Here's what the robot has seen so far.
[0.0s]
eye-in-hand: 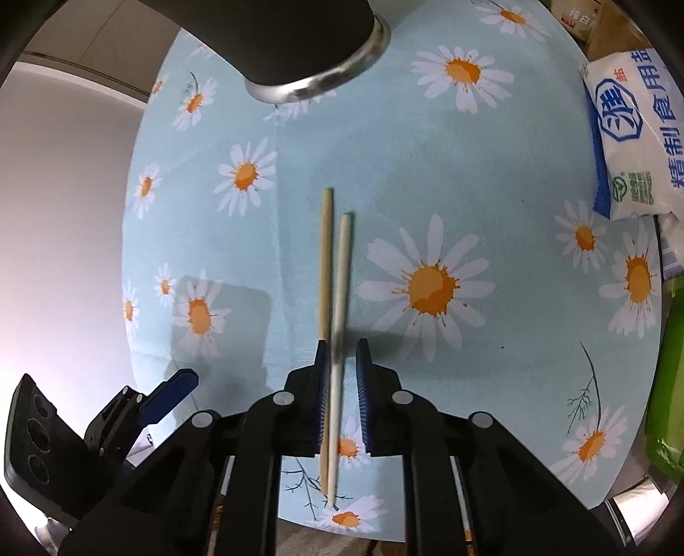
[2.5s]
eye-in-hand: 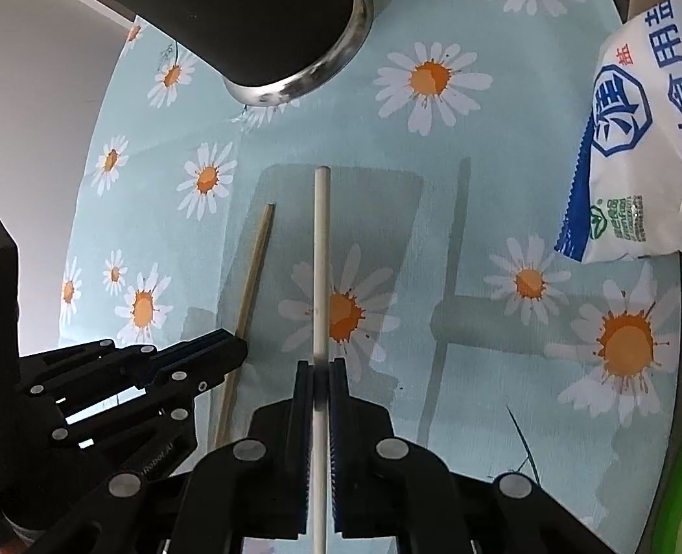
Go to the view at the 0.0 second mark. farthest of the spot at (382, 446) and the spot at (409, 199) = The spot at (409, 199)
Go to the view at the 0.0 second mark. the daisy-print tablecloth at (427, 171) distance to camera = 11.6 cm
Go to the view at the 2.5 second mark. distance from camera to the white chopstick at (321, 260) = 13.0 cm
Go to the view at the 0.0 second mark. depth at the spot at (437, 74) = 10.9 cm
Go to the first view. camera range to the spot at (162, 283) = 18.8 cm
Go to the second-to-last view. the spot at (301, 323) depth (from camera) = 14.1 cm
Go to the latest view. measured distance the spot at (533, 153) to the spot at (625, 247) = 6.0 cm
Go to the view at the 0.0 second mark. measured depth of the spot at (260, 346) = 15.2 cm
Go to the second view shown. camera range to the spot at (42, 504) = 8.2 cm
